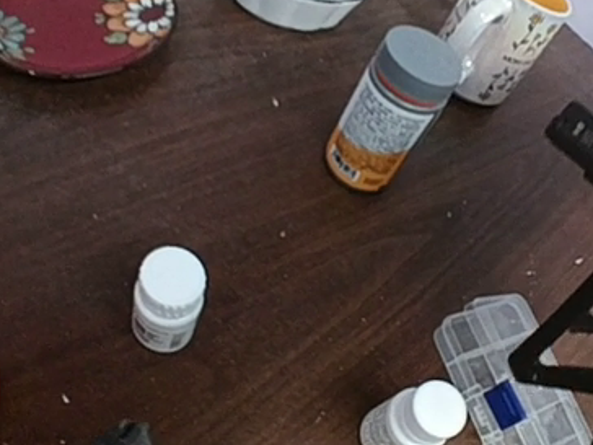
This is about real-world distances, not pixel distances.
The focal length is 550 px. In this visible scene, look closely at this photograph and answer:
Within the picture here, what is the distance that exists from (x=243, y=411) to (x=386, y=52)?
0.21 metres

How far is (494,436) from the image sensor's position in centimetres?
29.6

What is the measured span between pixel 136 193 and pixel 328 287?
0.13 meters

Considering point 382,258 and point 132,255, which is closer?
point 132,255

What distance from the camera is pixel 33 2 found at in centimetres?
36.9

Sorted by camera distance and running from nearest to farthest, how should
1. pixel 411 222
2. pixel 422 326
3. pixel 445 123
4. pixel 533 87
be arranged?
1. pixel 422 326
2. pixel 411 222
3. pixel 445 123
4. pixel 533 87

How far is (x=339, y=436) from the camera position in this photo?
0.28 meters

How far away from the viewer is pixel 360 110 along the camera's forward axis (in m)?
0.33

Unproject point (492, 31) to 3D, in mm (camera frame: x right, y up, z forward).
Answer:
(159, 155, 408)

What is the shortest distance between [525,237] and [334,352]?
0.19 meters

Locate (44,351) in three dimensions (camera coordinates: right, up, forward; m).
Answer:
(-0.128, -0.066, 0.254)

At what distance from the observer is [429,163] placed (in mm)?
414

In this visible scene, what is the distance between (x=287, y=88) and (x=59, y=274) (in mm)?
222

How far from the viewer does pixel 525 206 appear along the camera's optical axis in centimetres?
42.1

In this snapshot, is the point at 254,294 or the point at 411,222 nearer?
the point at 254,294

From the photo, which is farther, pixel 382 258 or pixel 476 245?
pixel 476 245

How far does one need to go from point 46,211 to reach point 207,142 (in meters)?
0.12

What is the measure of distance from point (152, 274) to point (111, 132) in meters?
0.14

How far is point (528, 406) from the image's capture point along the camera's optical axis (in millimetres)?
309

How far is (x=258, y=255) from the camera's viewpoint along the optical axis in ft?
1.06

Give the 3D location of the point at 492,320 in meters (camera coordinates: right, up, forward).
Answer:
(0.126, -0.065, 0.337)

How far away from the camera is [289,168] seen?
1.205 ft

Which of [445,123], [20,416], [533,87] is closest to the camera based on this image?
[20,416]
